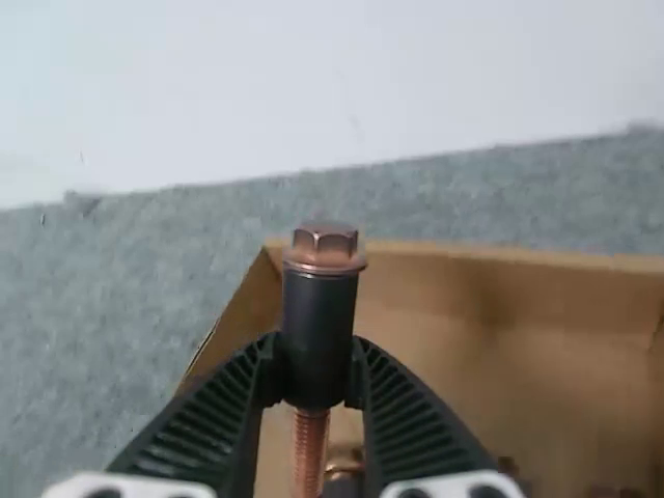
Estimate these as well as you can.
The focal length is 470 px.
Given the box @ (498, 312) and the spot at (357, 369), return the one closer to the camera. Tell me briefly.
the spot at (357, 369)
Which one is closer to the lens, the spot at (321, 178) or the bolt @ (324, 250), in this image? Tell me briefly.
Looks like the bolt @ (324, 250).
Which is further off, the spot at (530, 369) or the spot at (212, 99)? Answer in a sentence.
I think the spot at (212, 99).
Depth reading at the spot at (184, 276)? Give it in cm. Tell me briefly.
28.9 cm or so.
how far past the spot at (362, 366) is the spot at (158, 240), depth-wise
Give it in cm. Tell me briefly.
by 21.6 cm
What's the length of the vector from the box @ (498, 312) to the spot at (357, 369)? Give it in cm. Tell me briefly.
9.7 cm or so.
